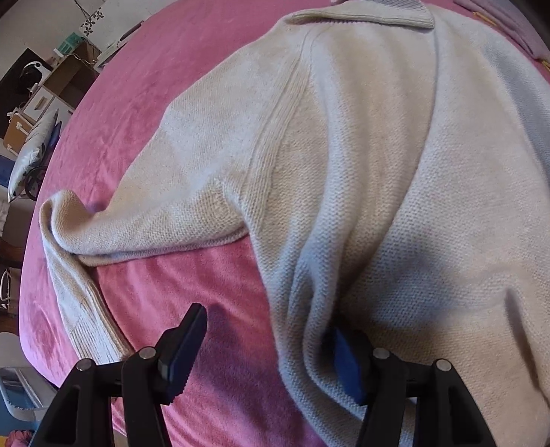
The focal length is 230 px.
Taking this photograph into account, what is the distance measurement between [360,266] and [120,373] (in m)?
0.109

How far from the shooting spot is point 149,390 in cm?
4.8

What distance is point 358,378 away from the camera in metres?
0.060

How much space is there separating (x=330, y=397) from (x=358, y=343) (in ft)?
0.118

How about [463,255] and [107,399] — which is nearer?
[107,399]

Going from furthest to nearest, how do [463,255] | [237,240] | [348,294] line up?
1. [237,240]
2. [348,294]
3. [463,255]

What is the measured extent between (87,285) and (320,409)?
0.209 meters

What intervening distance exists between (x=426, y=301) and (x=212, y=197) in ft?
0.420

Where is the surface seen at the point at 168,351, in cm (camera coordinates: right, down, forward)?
(-3.9, 4.7, 6.9)

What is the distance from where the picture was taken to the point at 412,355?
0.085m

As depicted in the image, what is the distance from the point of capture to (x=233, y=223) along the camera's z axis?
13.1cm

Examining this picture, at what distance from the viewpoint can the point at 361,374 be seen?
0.200 ft

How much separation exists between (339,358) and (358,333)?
0.043ft

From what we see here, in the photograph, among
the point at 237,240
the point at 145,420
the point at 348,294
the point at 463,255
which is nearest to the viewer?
the point at 145,420

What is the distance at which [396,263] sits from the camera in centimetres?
8.9

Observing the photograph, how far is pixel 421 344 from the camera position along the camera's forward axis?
0.084 metres

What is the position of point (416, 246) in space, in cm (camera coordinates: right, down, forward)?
(6.0, 0.9, 8.4)

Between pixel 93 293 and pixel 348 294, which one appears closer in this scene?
pixel 348 294

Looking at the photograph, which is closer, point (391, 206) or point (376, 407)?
point (376, 407)

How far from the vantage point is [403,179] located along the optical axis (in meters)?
0.096

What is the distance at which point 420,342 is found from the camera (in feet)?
0.277

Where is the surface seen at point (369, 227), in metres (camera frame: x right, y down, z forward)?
(0.040, 0.001, 0.094)

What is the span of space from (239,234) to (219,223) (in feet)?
0.045
